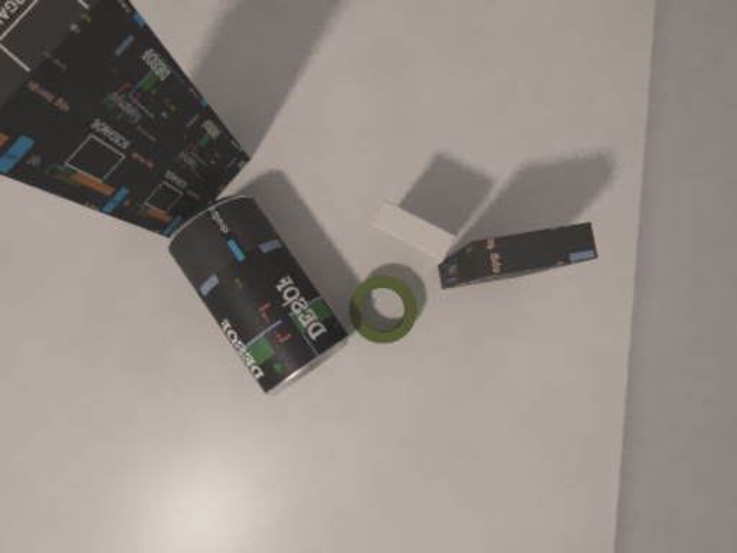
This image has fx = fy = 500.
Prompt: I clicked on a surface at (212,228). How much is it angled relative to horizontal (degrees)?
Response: 7°

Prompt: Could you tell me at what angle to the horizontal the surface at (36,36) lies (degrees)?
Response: 0°

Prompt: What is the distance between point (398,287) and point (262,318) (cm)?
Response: 9.9 cm

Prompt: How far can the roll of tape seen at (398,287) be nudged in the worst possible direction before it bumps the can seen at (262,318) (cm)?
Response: 0.8 cm

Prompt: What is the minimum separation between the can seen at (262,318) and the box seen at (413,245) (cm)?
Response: 4.9 cm

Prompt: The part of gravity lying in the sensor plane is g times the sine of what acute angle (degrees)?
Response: 4°

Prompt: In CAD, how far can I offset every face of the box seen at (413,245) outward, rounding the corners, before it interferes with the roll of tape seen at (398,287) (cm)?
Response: 1.4 cm

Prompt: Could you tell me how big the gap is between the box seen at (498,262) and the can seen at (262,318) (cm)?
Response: 7.4 cm

